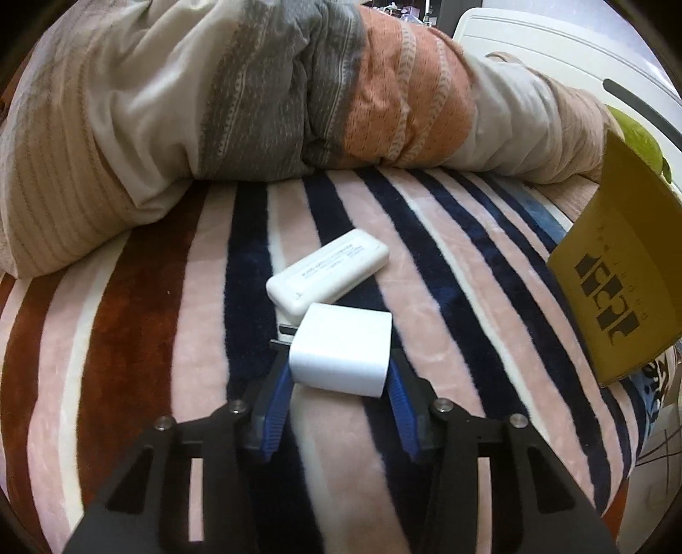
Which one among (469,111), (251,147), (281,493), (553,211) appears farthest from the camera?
(553,211)

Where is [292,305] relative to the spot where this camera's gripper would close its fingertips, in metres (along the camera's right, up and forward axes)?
(-0.027, 0.025, 0.016)

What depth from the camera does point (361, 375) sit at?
107mm

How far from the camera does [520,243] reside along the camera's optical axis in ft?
0.785

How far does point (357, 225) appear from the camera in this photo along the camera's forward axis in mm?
219

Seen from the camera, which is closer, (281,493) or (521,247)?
(281,493)

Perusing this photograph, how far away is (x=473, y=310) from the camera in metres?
0.173

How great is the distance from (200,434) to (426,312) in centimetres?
14.9

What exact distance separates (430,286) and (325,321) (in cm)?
9.4

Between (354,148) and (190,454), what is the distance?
28.1 centimetres

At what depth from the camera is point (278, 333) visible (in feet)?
0.480

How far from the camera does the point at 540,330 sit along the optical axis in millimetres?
166

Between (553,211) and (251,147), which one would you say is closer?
(251,147)

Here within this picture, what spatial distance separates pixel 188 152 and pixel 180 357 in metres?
0.142

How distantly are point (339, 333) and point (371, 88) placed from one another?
230mm

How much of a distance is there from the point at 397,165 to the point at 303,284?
0.234 meters

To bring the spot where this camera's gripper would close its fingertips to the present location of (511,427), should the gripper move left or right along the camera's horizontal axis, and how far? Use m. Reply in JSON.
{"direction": "right", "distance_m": 0.053}

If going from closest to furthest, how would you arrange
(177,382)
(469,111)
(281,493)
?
(281,493), (177,382), (469,111)

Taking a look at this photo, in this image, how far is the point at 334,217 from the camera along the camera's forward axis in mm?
223

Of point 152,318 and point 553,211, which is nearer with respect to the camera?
point 152,318

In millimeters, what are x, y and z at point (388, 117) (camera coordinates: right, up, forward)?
(47, 170, 218)

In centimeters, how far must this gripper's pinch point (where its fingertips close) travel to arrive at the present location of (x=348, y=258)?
6.8

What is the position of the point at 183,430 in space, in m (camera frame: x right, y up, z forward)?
(-0.052, -0.047, 0.065)

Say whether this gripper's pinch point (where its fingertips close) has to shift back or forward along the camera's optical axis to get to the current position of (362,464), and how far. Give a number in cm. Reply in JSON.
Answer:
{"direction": "back", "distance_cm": 2.5}

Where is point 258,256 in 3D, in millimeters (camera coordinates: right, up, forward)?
(-60, 23, 184)

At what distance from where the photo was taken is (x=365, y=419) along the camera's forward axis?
12.1cm

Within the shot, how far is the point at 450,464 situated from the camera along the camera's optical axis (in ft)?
0.165
